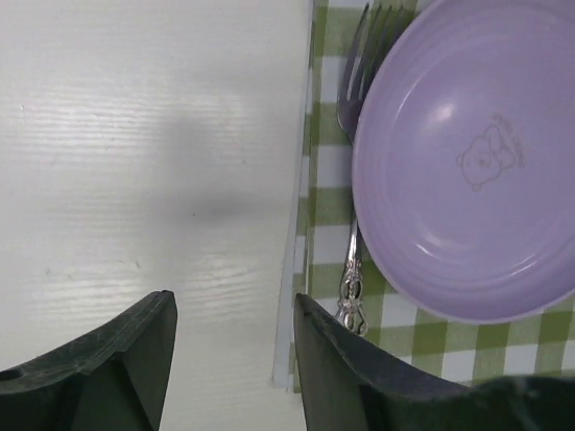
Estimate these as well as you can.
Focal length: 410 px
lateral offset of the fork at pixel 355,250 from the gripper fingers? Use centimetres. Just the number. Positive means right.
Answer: 7.3
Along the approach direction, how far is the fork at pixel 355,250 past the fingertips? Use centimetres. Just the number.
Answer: 8.3
